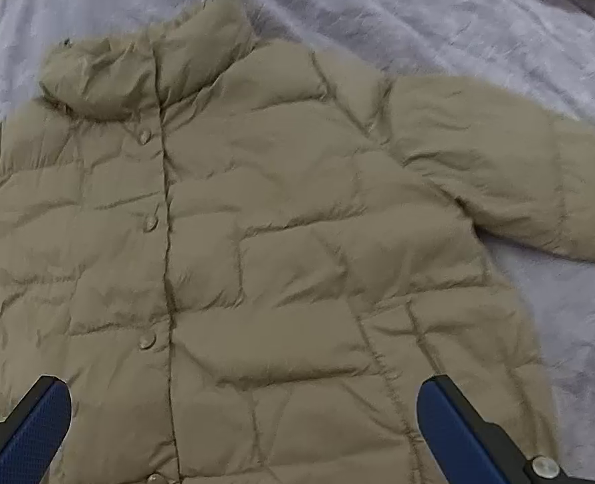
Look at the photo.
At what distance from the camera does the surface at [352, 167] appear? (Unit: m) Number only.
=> 0.337
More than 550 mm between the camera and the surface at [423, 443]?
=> no
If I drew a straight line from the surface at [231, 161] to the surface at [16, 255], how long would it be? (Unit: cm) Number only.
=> 22.1
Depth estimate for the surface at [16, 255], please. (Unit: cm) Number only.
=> 32.3
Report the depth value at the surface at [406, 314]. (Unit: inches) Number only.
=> 11.3
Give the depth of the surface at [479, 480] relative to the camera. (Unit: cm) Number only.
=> 7.4
